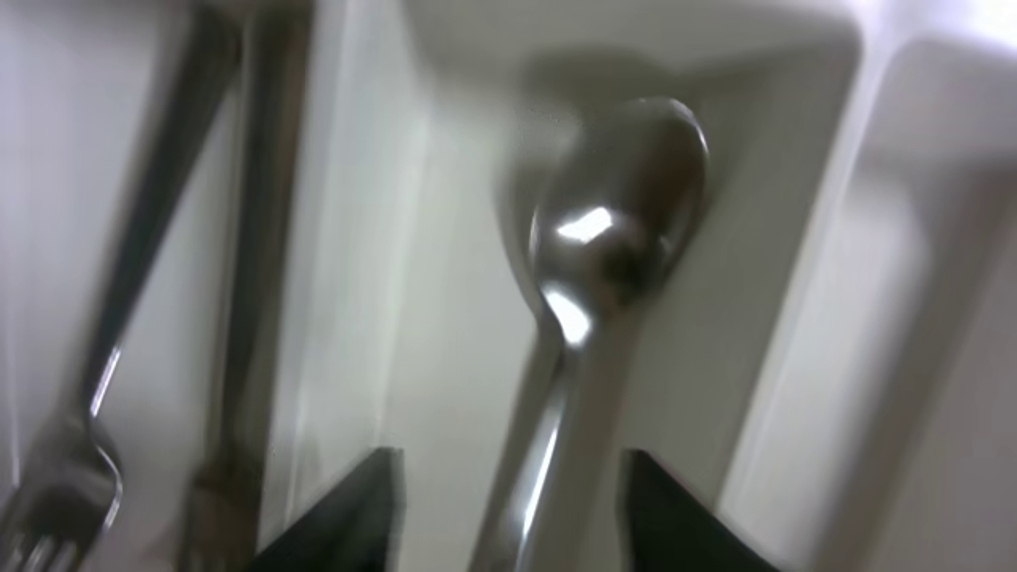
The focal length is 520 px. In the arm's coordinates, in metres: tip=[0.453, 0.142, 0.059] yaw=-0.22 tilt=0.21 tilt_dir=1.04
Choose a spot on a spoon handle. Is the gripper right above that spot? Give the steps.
Spoon handle: at (520, 509)
Where the gripper would land: (490, 351)
Gap right in the image ≈ 0.009 m
Gap up in the image ≈ -0.055 m
Image right, in the arm's axes = (cos(yaw), sin(yaw)) = (cos(-0.22), sin(-0.22)) = (0.976, -0.218)
Image up, in the arm's axes = (-sin(yaw), cos(yaw)) = (0.218, 0.976)
Move = gap right × image right + gap up × image up = 0.009 × (0.976, -0.218) + (-0.055) × (0.218, 0.976) = (-0.003, -0.056) m
New position = tip + move = (0.453, 0.142) + (-0.003, -0.056) = (0.450, 0.086) m
Distance to move = √((-0.003)² + (-0.056)²) = 0.056 m
Lined up (within 0.02 m)? 0.056 ≥ 0.02, so no
